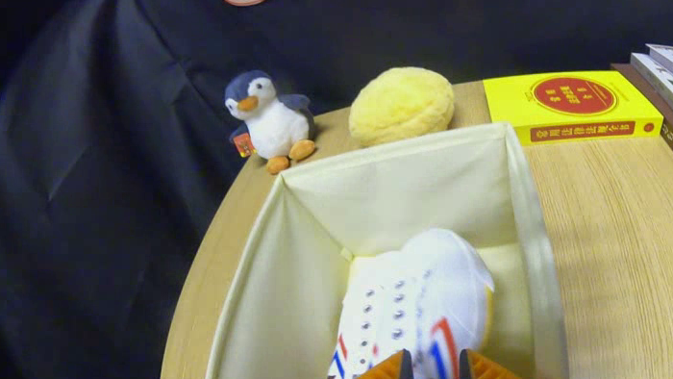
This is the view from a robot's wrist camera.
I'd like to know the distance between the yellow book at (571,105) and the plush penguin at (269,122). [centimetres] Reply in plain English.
distance from the yellow book at (571,105) to the plush penguin at (269,122) is roughly 51.5 cm

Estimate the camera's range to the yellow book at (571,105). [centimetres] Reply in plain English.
From where the picture was taken, the yellow book at (571,105) is about 35.0 cm away.

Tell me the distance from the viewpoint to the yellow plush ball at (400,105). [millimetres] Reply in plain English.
The yellow plush ball at (400,105) lies at roughly 417 mm from the camera.

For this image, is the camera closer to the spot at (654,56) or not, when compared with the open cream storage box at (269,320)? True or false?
false

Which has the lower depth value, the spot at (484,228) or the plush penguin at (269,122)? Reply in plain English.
In this photo, of the spot at (484,228) and the plush penguin at (269,122), the one closer to the camera is the spot at (484,228).

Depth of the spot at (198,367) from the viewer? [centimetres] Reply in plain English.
The z-distance from the camera to the spot at (198,367) is 38.0 cm.

